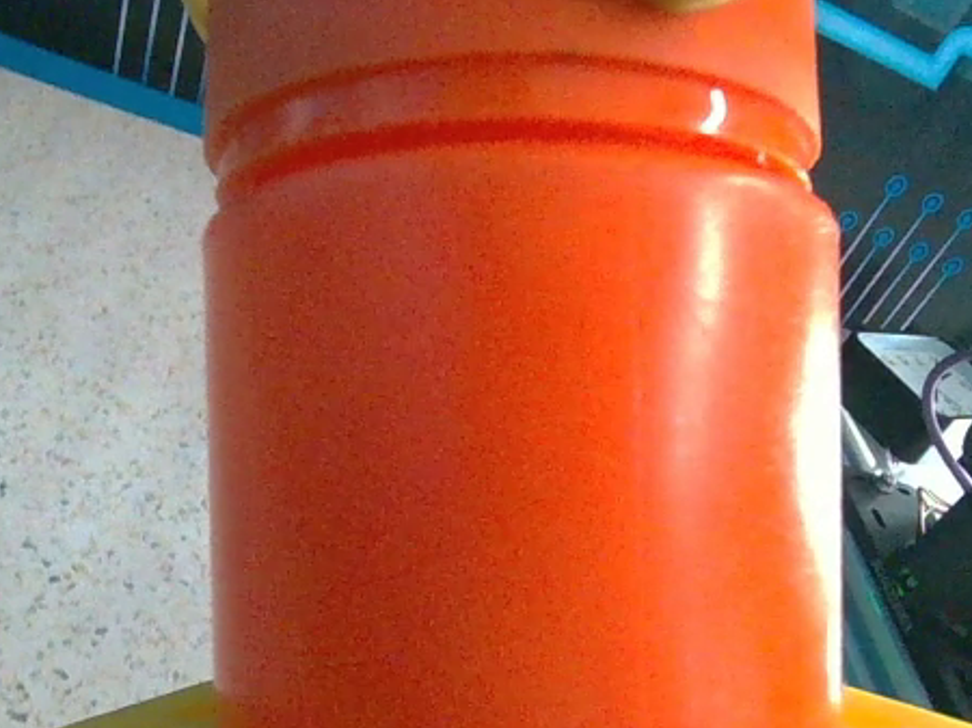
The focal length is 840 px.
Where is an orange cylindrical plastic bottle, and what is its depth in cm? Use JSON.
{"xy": [523, 243], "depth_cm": 4.7}
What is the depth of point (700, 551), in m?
0.05
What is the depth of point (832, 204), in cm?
65.1
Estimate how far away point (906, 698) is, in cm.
40.2
